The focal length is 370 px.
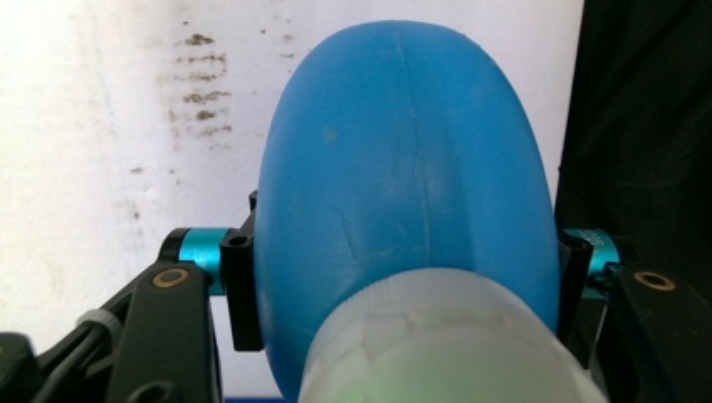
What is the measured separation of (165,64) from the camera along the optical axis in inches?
8.94

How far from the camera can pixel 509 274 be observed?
0.072 metres

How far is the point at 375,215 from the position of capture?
2.80 inches

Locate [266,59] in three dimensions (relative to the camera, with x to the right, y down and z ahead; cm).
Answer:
(-5.7, -8.9, 22.8)

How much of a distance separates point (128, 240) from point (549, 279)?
0.270 metres

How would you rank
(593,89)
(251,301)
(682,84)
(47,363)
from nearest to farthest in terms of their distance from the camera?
1. (47,363)
2. (251,301)
3. (682,84)
4. (593,89)

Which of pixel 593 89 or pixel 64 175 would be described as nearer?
pixel 64 175

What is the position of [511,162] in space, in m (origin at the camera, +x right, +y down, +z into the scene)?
(0.033, -0.008, 0.076)

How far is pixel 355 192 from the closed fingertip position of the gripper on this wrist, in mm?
44

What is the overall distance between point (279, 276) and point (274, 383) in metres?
0.257

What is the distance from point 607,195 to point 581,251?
255 mm

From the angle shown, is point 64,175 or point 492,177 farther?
point 64,175

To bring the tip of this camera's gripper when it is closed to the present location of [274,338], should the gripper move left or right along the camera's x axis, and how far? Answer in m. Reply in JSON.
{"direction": "left", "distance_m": 0.027}

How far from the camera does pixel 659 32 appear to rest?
0.246 meters

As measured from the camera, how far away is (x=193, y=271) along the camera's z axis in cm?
7.7

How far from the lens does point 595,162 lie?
290mm

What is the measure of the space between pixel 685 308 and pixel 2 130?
341mm

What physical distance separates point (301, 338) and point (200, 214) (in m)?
0.206

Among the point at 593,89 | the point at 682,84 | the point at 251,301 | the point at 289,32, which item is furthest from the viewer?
the point at 593,89

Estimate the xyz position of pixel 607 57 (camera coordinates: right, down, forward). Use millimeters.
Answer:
(184, -106, 266)

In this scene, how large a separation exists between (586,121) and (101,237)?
0.375 m

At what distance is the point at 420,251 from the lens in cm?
7.0

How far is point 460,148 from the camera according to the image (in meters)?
0.074

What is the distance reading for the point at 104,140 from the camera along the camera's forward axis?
0.238 meters

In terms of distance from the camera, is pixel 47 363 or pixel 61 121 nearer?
pixel 47 363

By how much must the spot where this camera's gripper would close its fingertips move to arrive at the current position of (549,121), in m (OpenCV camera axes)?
(0.121, -0.061, 0.131)

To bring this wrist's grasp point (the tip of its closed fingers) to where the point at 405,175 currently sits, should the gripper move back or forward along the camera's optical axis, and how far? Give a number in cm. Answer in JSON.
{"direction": "back", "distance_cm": 4.1}
